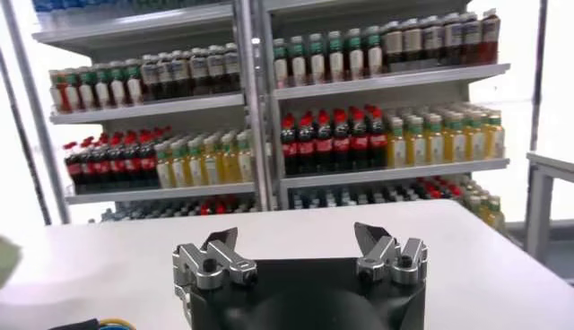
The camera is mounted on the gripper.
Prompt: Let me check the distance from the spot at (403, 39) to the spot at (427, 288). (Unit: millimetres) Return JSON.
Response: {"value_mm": 998}

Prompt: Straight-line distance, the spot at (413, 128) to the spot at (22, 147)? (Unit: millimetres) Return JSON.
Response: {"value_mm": 1558}

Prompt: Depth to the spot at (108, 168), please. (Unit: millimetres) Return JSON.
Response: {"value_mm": 1291}

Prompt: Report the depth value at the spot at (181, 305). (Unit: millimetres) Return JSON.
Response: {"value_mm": 404}

